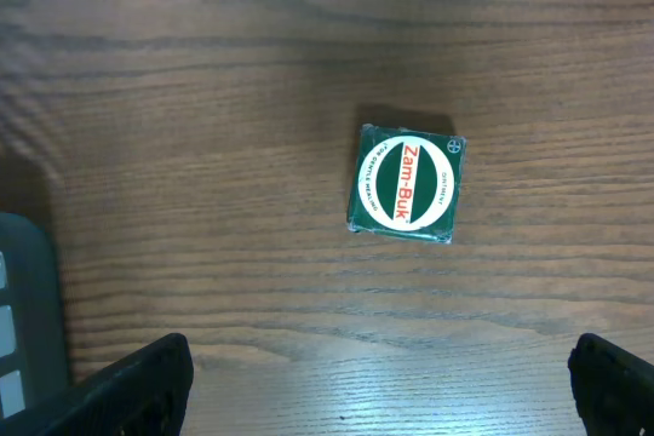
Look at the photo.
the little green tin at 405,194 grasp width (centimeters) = 6
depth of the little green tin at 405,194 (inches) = 9
